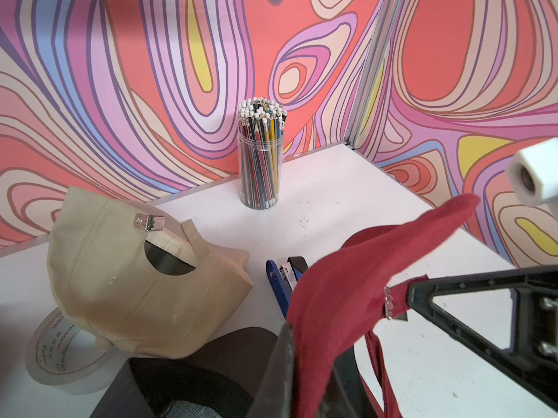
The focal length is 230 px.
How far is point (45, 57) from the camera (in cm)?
30.0
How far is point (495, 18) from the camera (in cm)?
44.4
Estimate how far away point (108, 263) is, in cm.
26.5
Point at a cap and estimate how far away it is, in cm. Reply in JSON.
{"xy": [158, 312], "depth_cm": 28.2}
